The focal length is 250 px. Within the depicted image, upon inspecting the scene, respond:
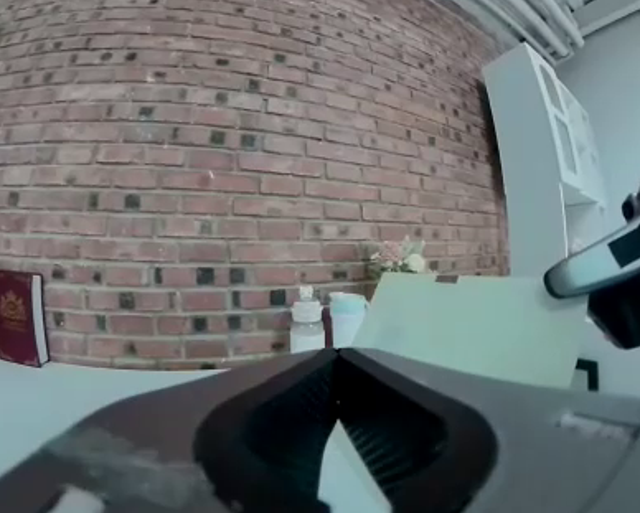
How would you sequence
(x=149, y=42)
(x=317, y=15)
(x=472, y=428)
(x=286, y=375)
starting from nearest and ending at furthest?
(x=472, y=428), (x=286, y=375), (x=149, y=42), (x=317, y=15)

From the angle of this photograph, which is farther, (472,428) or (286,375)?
(286,375)

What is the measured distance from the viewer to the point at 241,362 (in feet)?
2.00

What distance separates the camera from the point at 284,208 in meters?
0.63

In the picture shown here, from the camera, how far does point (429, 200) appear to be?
0.81 metres

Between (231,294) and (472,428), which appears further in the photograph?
(231,294)

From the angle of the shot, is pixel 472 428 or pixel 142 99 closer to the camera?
pixel 472 428

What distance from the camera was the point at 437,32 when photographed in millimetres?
841

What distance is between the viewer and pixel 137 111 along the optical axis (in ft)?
1.60

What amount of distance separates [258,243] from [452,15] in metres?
1.60

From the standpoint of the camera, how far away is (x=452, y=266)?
851 mm

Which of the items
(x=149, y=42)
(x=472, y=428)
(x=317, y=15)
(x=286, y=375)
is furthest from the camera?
(x=317, y=15)

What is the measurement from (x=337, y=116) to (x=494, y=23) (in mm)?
1598

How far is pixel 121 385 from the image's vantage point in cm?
43.5

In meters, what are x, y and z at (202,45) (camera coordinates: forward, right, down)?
(0.522, -0.348, -0.590)

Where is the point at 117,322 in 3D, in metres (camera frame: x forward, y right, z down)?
(0.505, -0.478, 0.170)

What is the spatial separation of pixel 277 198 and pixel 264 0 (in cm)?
70.6

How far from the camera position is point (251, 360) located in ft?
2.02

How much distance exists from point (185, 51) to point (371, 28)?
69.4cm

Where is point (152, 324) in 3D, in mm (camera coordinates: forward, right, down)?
(534, -396, 170)

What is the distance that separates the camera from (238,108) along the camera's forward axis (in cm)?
57.6

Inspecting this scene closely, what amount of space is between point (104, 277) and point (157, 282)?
5.22 inches

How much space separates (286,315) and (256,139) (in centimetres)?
47.0
